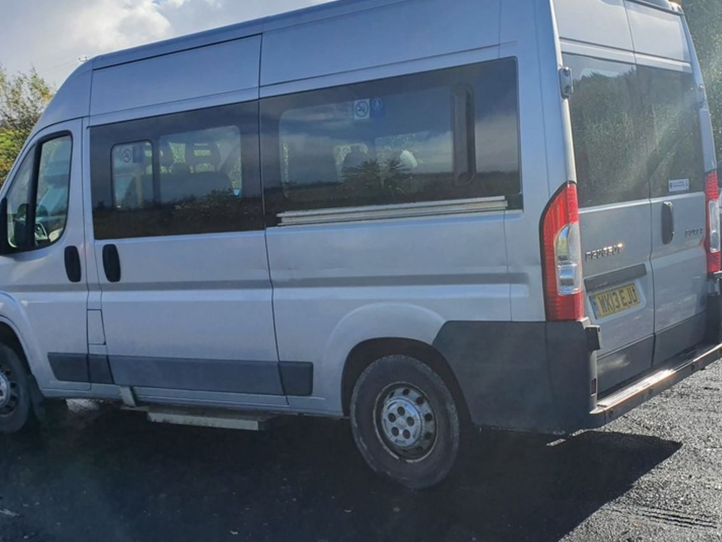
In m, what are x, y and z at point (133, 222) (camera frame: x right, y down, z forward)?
(-1.52, -0.32, 6.40)

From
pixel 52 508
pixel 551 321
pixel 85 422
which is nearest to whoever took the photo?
pixel 551 321

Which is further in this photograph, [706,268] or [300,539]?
[706,268]

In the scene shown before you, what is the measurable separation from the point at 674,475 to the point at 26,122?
25040 millimetres

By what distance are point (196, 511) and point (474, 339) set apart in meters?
1.97

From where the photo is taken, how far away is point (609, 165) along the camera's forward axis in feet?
16.5

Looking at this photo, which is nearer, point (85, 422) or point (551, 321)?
point (551, 321)

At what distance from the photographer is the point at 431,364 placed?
16.8 feet

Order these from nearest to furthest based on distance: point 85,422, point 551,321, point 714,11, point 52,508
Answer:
point 551,321
point 52,508
point 85,422
point 714,11

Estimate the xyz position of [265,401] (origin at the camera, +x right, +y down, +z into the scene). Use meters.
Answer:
(-0.60, 0.83, 5.94)

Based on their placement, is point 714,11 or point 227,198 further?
point 714,11

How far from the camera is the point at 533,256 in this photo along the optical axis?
451 centimetres

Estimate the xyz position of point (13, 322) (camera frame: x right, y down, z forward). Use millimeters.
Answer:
(-2624, 396, 7312)

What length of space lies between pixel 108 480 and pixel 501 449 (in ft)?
8.50

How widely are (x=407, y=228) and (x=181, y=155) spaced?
72.7 inches

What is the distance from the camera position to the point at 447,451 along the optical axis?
5080 mm

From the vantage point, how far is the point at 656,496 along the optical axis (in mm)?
4779

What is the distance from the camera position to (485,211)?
4693mm

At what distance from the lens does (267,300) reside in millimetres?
5736

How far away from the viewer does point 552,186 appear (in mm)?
4453

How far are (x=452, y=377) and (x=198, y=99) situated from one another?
2449 mm

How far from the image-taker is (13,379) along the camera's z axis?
7.57 meters

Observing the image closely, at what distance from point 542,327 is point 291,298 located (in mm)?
1707
